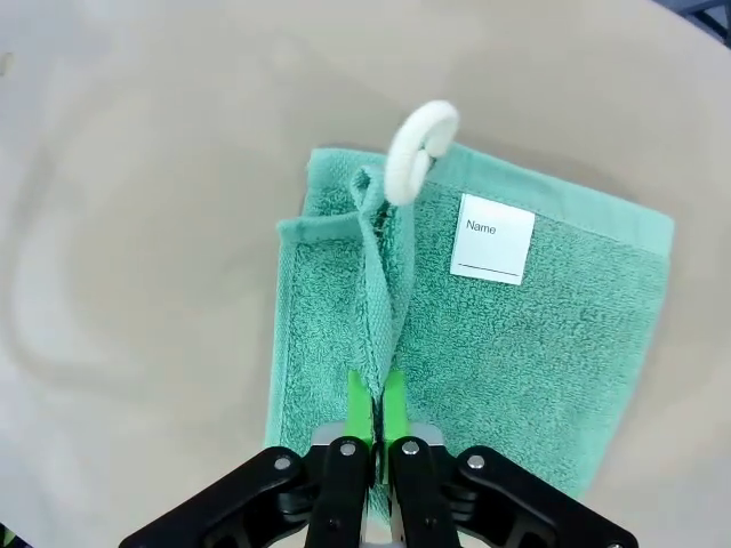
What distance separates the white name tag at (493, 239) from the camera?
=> 16.5 cm.
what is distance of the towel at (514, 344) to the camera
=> 16.4 cm.
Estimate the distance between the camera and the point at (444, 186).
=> 16.5 cm.
